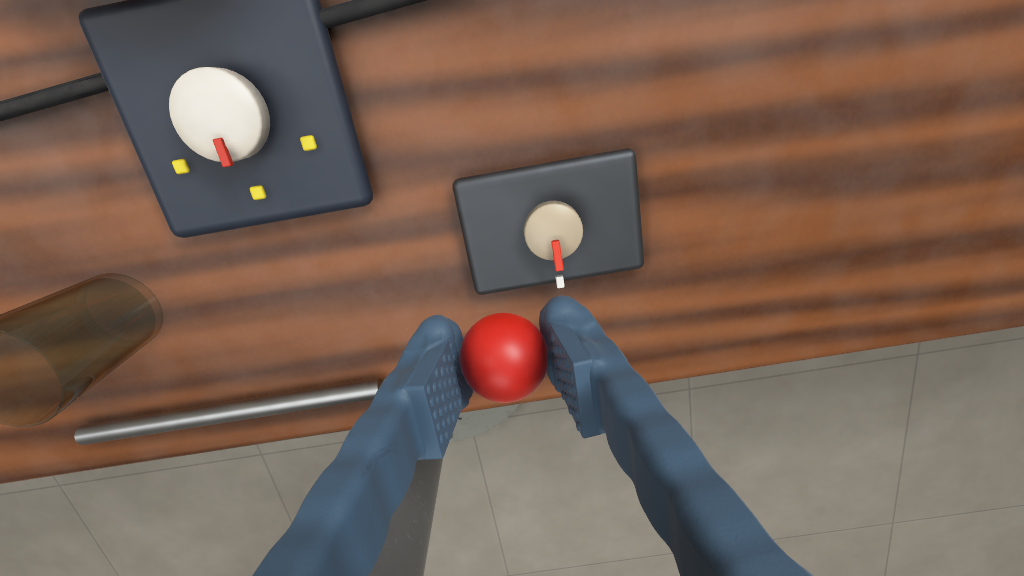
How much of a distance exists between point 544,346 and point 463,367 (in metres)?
0.027

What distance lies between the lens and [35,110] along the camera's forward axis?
354 mm

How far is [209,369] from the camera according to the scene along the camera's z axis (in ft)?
1.458

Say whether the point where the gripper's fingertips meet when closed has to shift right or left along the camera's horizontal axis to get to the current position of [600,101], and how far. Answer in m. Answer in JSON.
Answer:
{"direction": "right", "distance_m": 0.067}

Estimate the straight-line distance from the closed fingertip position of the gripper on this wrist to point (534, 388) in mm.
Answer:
22

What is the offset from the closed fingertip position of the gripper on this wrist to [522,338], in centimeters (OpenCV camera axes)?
(0.6, -0.6, -2.1)

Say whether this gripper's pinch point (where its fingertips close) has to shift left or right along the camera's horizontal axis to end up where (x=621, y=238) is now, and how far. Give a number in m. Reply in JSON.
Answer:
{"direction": "right", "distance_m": 0.088}

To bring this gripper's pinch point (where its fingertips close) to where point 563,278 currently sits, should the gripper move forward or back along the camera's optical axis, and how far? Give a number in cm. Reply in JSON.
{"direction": "forward", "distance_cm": 22.7}

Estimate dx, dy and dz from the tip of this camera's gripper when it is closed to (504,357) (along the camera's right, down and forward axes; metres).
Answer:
(0.000, 0.000, -0.025)

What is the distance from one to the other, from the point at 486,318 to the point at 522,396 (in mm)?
27

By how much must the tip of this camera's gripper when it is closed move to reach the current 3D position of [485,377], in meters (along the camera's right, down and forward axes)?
(-0.006, 0.006, -0.023)

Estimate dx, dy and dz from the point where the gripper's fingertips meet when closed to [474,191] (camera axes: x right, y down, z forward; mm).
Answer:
(-26, -94, 200)

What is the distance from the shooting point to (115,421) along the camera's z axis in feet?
1.483

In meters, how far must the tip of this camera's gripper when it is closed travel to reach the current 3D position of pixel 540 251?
0.206

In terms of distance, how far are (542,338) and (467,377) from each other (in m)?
0.027

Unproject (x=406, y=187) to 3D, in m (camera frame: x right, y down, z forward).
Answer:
(-0.082, -0.078, 0.387)

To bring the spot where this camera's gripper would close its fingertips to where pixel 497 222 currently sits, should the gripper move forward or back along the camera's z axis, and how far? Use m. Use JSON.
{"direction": "forward", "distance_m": 0.209}

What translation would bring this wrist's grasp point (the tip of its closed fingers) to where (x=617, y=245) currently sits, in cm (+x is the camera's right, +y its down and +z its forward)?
(8.5, -5.5, 21.7)

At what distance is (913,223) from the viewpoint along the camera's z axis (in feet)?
1.325

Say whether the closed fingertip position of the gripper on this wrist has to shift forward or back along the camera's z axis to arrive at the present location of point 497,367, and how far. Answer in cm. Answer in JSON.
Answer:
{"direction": "back", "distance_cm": 2.5}
